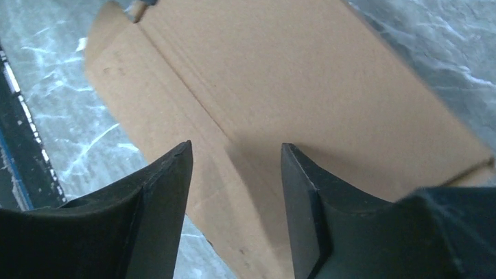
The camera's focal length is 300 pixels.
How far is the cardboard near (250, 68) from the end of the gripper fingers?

0.043 meters.

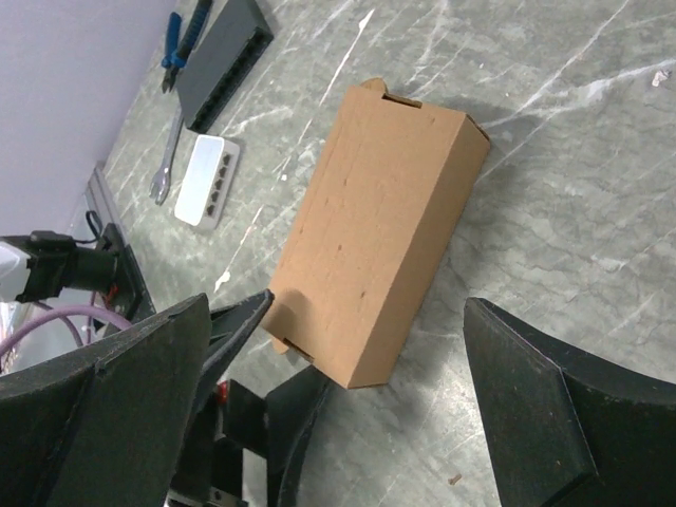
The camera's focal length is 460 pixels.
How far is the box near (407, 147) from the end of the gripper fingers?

0.164 meters.

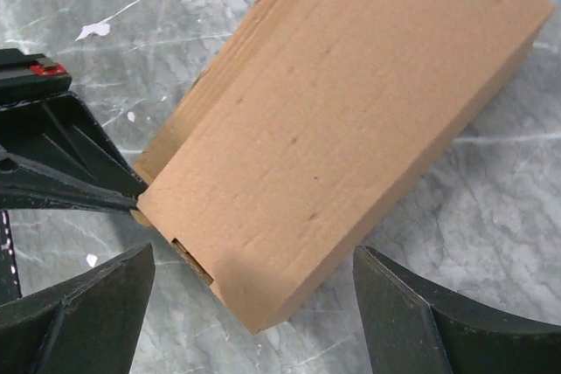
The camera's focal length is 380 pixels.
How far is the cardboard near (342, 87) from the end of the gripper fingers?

0.084 meters.

